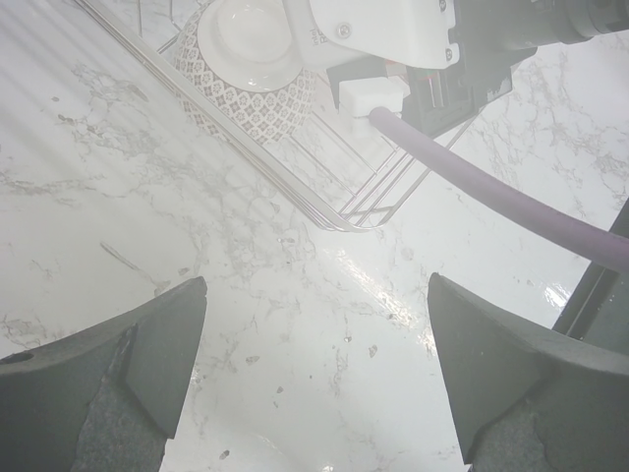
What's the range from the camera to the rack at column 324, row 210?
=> 9 inches
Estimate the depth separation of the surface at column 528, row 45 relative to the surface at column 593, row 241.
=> 3 inches
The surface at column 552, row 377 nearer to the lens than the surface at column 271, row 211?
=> Yes
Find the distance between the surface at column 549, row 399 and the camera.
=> 3 inches
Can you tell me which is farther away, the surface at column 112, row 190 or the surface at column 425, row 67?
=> The surface at column 112, row 190
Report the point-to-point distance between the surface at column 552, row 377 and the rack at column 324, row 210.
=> 7 inches
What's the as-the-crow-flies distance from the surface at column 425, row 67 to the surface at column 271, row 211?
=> 8 inches
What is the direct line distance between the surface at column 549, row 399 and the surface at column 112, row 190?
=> 13 inches
